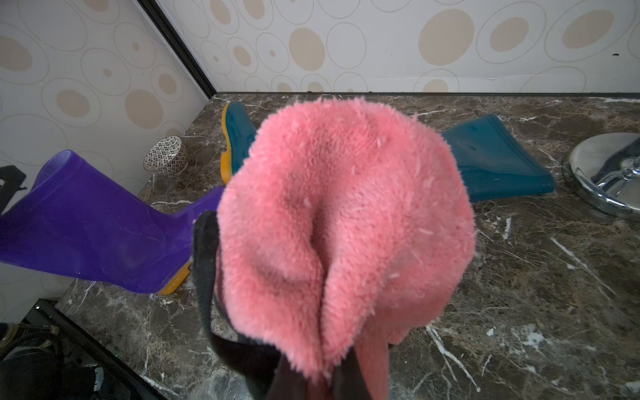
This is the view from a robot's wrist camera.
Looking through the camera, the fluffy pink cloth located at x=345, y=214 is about 7.4 cm away.
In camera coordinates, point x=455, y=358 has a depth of 29.9 cm.
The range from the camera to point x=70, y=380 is 36.7 cm.
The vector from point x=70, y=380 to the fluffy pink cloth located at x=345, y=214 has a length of 57.9 cm.
